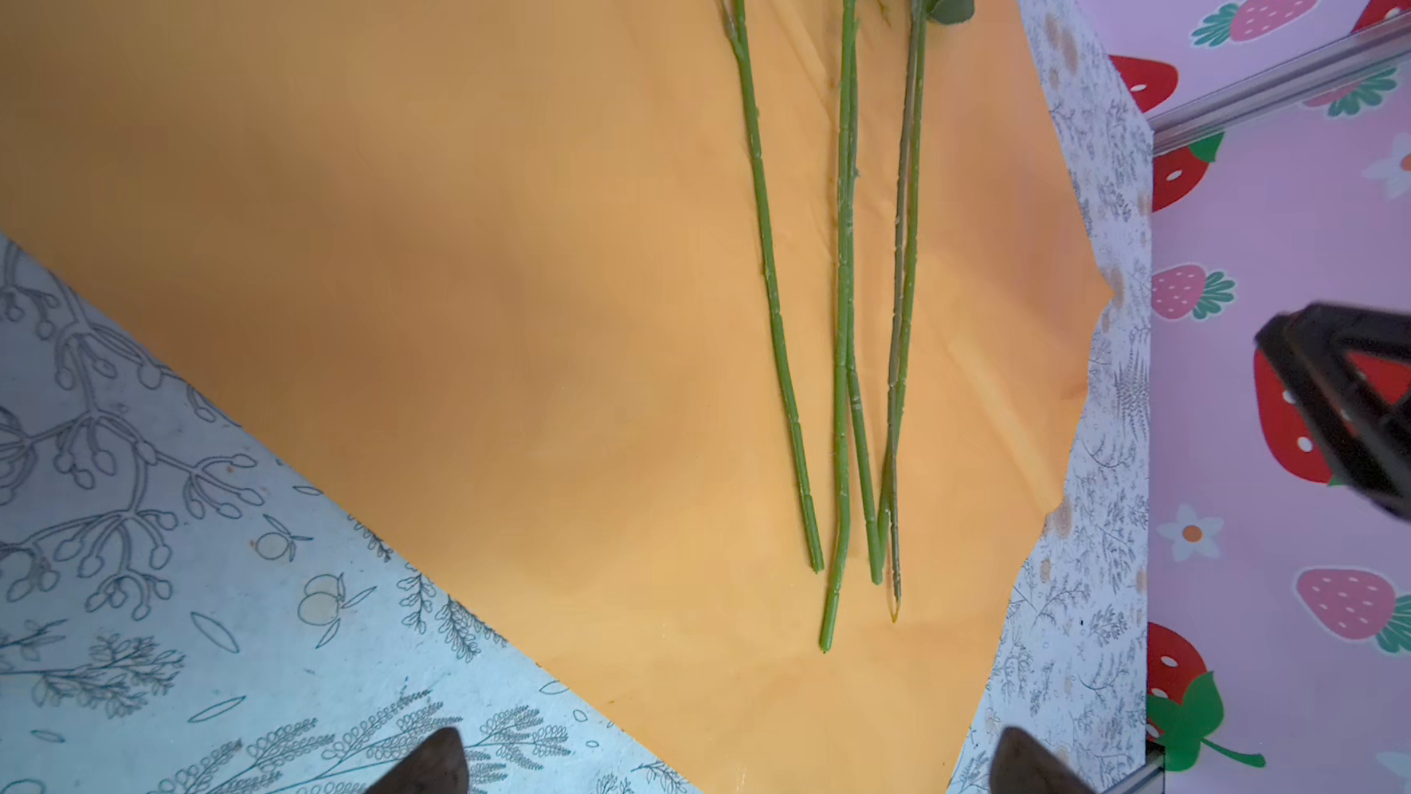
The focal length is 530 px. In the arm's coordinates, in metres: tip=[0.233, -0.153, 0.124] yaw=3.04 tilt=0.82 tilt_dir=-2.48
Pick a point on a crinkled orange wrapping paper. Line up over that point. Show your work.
Crinkled orange wrapping paper: at (385, 174)
Spot straight below the gripper: (521, 625)
Gap right in the picture ≈ -0.045 m
Gap up in the picture ≈ 0.133 m
Picture right, in the arm's axes = (cos(yaw), sin(yaw)) = (cos(3.04), sin(3.04)) = (-0.995, 0.101)
Picture up, in the arm's axes = (-sin(yaw), cos(yaw)) = (-0.101, -0.995)
Move = gap right · picture right + gap up · picture up = -0.045 · (-0.995, 0.101) + 0.133 · (-0.101, -0.995) = (0.031, -0.137) m
Goal = tip + move = (0.233, -0.153) + (0.031, -0.137) = (0.264, -0.290) m
Length of the move = √(0.031² + (-0.137)²) = 0.140 m
Lined up before the move (within 0.02 m)? 0.140 ≥ 0.02, so no
